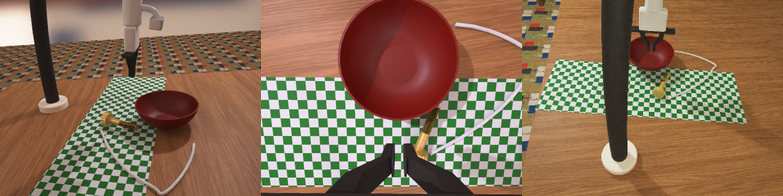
Seen from the camera, the bowl at (398, 58) lies at a depth of 23.0 centimetres.
Straight-line distance, the spot at (448, 139) to the bowl at (398, 58): 17.6 centimetres.
The vector from the bolt at (425, 134) to the spot at (324, 17) has a length of 25.8 centimetres.
From the viewpoint of this photo, the bolt at (425, 134) is 22.3 centimetres away.
The spot at (388, 78) lies at roughly 23.5 centimetres from the camera.
Comparing how far the spot at (292, 133) and the spot at (377, 174) are from the camera, the farther is the spot at (292, 133).
